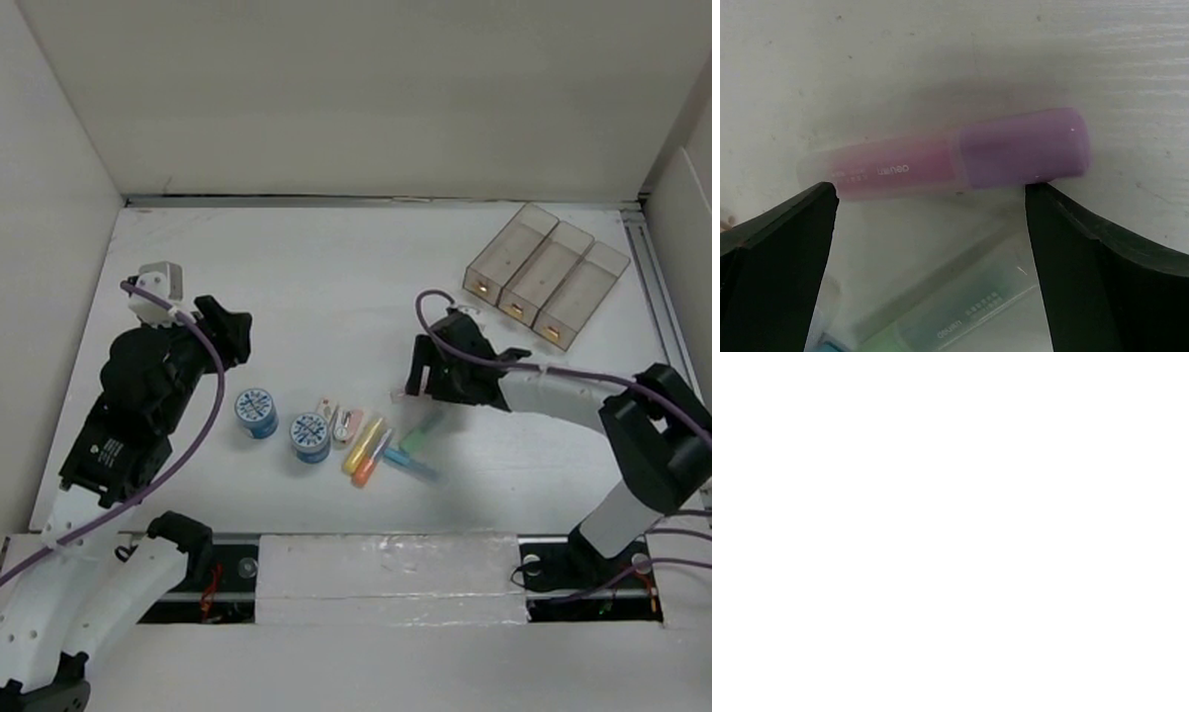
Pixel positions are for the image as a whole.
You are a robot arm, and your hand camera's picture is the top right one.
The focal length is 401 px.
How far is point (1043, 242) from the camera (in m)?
0.123
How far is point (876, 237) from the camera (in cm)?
18.0
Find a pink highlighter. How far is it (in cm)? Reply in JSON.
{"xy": [953, 158], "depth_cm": 14.5}
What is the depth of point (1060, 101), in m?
0.140
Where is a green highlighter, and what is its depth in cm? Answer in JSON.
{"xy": [942, 326], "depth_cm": 16.4}
